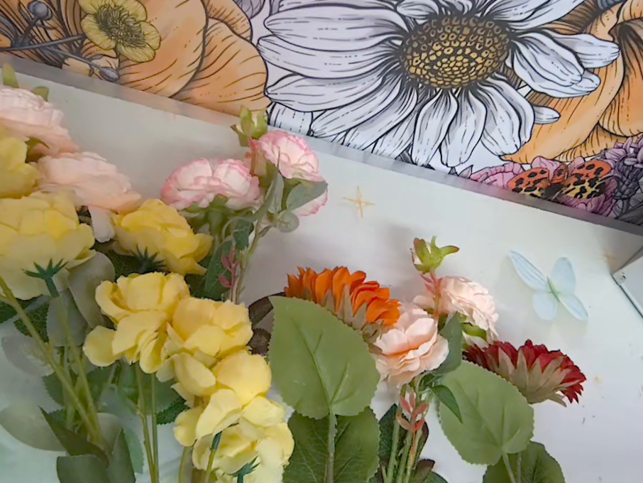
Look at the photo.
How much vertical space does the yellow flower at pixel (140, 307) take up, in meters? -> It stands 0.062 meters high.
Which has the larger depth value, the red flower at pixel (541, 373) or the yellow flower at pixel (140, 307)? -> That's the red flower.
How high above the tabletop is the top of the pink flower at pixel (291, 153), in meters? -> Its top is 0.068 meters up.
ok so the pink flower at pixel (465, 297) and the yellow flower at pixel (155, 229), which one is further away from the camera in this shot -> I'd go with the pink flower.
